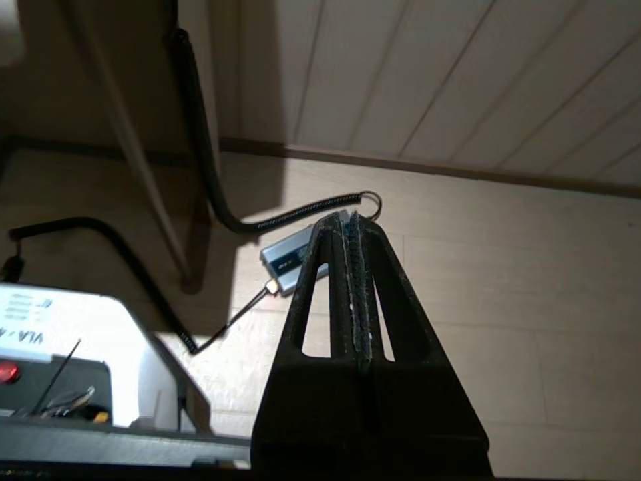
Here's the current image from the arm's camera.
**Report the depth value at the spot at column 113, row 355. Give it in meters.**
0.611 m

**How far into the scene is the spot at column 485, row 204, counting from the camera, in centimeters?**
104.4 cm

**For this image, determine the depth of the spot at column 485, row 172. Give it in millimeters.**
1043 mm

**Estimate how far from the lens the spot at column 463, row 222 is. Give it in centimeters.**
102.1 cm

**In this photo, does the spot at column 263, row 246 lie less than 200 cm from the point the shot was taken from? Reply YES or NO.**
YES

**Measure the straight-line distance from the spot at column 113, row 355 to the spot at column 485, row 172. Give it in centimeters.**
87.7 cm

